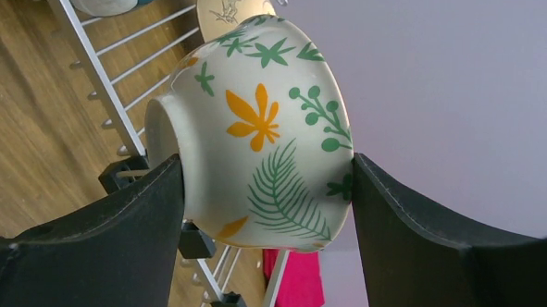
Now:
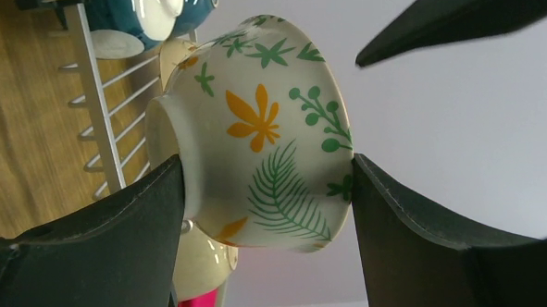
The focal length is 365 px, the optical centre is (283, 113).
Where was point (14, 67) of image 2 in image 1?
[32, 37]
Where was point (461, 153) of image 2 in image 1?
out of view
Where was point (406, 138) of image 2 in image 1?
[517, 61]
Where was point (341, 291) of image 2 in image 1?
hidden
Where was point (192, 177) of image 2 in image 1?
moved
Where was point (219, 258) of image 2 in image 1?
hidden
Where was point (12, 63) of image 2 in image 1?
[29, 33]
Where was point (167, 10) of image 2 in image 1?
out of view
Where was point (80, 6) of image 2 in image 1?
out of view
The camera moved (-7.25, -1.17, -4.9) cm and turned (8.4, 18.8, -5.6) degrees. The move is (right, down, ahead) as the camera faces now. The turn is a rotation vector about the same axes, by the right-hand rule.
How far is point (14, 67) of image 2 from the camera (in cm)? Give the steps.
Match in image 1: (32, 37)
Lens distortion: small
With the camera's turn undone = (32, 37) rotated by (-8.4, -18.8, 5.6) degrees = (-182, 36)
Disparity in x = -182 - 14 = -196 px
Pixels from centre = -182 - 283 = -465 px
Depth = (focal length * move right - pixels from centre * move ahead) / disparity = (365 * (-7.25) - (-465) * (-4.9)) / (-196) = (-2646.25 - 2278.5) / (-196) = -4924.75 / (-196) = 25.1 cm
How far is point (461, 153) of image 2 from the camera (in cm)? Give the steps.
Match in image 1: out of view, so can't triangulate
Depth: about 71.8 cm
